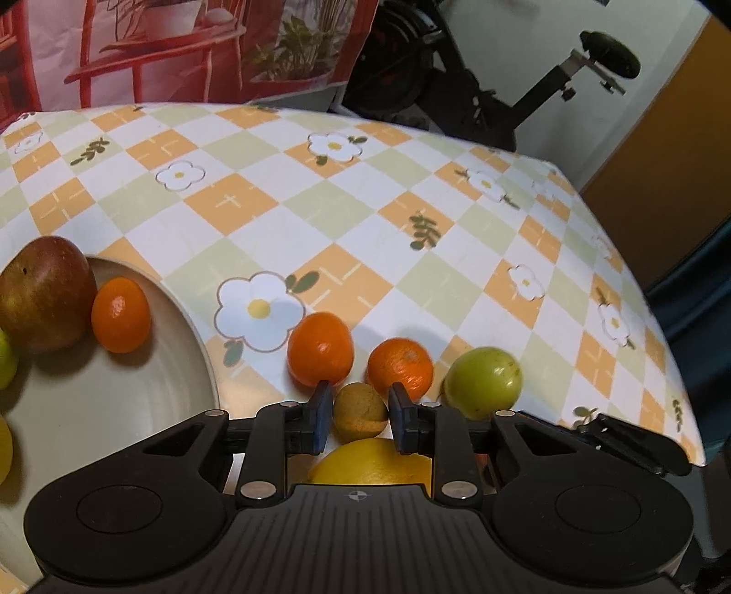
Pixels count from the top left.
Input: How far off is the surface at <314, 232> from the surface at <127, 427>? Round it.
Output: 7 in or so.
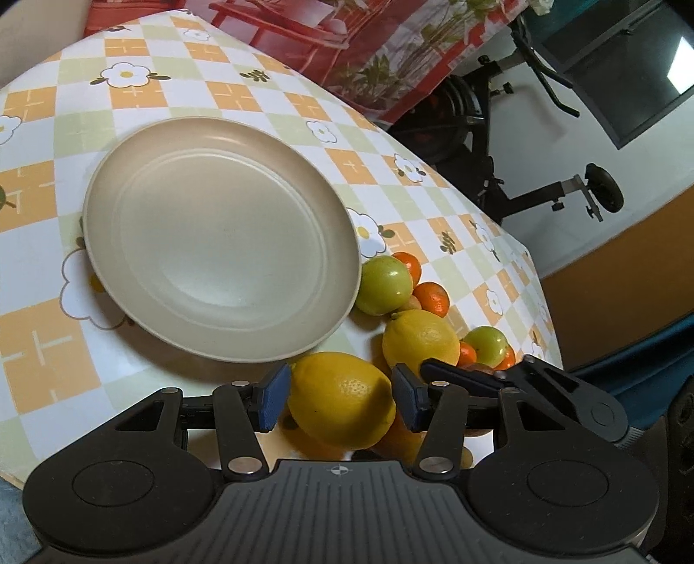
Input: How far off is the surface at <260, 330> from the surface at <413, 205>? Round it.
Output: 12 in or so.
